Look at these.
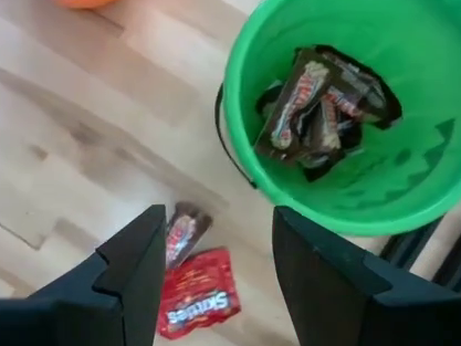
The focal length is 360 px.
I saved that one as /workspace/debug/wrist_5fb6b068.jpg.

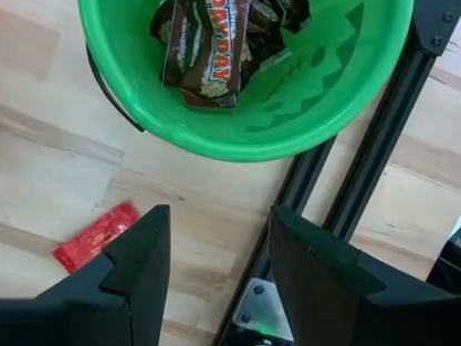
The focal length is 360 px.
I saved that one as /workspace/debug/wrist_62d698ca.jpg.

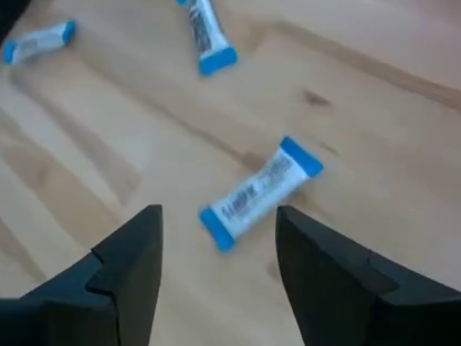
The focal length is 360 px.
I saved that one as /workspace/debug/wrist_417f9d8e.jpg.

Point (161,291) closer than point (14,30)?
yep
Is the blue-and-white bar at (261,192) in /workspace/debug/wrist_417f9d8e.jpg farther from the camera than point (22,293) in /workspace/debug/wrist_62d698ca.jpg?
nope
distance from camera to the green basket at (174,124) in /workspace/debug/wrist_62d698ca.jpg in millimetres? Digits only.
182
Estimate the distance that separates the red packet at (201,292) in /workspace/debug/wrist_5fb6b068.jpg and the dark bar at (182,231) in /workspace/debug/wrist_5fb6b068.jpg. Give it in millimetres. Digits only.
64
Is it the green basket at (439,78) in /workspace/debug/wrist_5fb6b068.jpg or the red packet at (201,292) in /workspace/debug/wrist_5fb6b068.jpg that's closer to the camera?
green basket
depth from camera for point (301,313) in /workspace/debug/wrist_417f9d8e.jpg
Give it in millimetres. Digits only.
93
